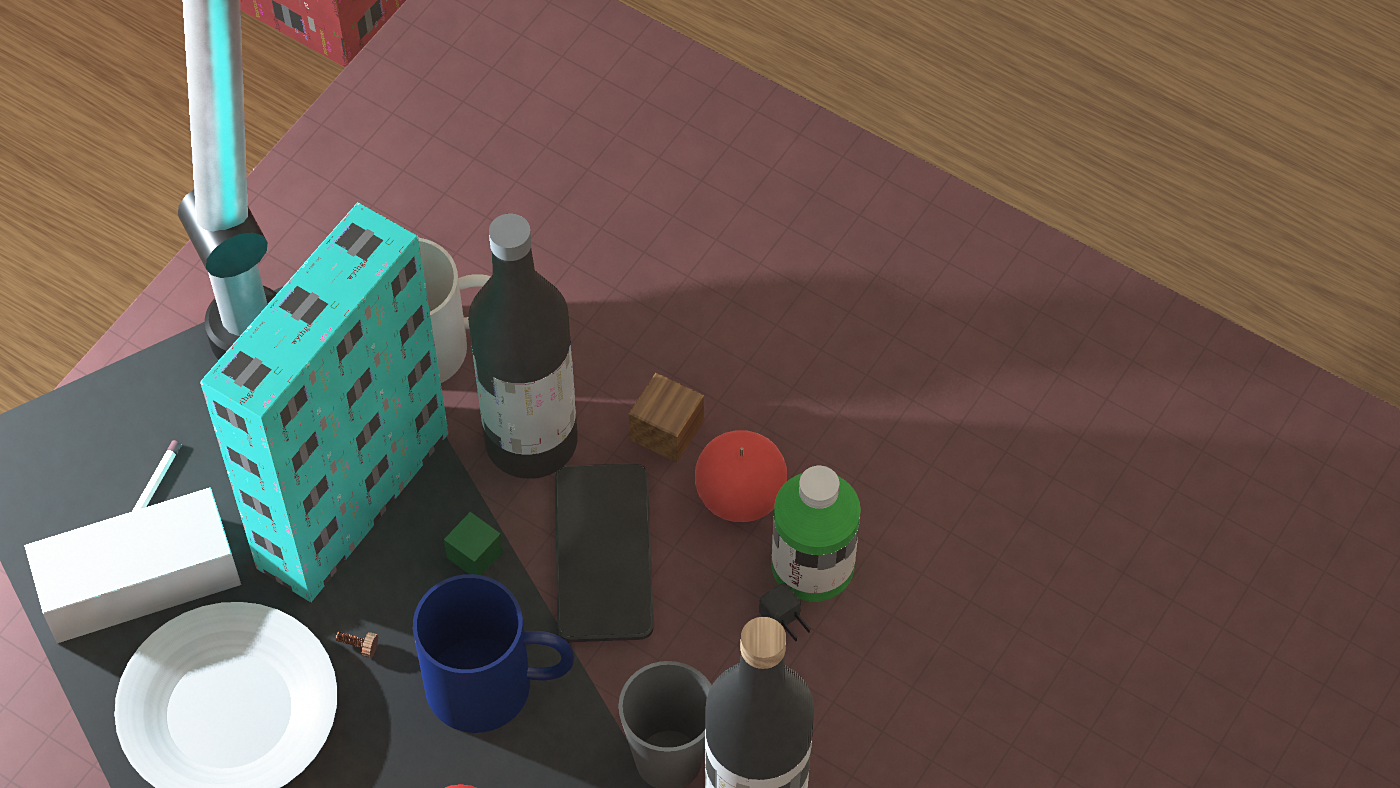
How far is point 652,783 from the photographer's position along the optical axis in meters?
2.08

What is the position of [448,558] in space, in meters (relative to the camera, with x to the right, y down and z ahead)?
(-0.200, 0.131, 2.180)

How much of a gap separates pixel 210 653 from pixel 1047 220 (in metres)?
1.53

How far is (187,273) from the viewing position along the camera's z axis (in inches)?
91.33

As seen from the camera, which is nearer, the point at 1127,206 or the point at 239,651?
the point at 239,651

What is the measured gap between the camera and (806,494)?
2060mm

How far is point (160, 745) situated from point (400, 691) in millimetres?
186

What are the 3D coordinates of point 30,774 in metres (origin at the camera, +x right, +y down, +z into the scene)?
(-0.509, 0.289, 2.087)

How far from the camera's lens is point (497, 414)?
214.2 centimetres

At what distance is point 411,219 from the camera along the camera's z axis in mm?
2348

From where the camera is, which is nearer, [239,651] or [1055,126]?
[239,651]

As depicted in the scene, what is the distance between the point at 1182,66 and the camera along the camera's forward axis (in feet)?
11.45

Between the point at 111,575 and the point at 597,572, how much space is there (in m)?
0.38

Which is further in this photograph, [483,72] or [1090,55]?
[1090,55]

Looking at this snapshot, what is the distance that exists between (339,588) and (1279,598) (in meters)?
0.74

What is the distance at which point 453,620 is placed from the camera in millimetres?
2105

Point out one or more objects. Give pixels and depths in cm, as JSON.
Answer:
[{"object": "cube", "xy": [473, 545], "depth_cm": 215.2}, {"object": "mug", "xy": [474, 639], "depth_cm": 214.1}]

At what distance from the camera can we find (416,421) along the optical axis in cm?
216.6
